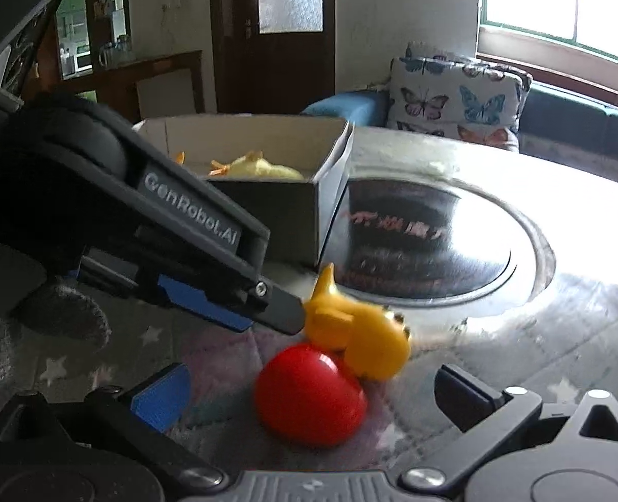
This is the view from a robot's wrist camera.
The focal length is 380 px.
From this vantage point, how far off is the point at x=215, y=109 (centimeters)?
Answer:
244 cm
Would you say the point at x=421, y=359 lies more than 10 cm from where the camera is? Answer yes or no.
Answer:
yes
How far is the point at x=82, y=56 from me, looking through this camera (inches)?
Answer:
135 in
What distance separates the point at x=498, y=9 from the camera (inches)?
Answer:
76 in
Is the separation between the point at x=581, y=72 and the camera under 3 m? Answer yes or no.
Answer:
yes
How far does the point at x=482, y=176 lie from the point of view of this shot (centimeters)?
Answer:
46 cm
